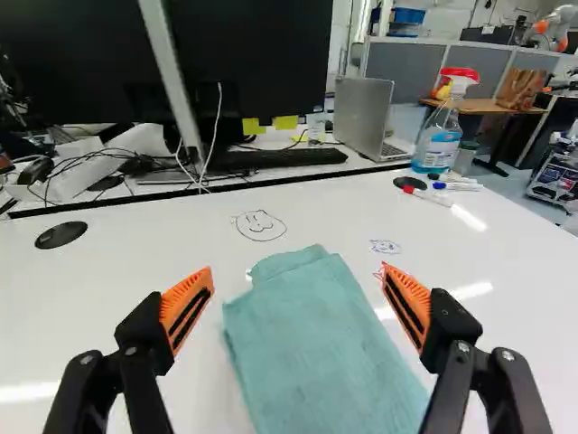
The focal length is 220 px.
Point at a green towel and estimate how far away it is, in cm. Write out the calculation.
Position in the image: (316, 344)
Edge pixels: (239, 380), (386, 330)
Size in the image = sqrt((386 - 239)^2 + (380 - 330)^2) = 155 px
Physical size: about 18.3 cm
Depth = focal length * physical size / size in the image = 220 * 18.3 / 155 = 26.0 cm
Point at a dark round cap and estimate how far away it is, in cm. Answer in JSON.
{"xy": [60, 233], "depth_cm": 38.9}
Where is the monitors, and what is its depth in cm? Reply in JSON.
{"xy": [254, 63], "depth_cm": 48.9}
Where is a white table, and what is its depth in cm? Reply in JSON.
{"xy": [118, 289], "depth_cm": 31.3}
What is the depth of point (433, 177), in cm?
62.4
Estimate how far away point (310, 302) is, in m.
0.292
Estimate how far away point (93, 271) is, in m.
0.334
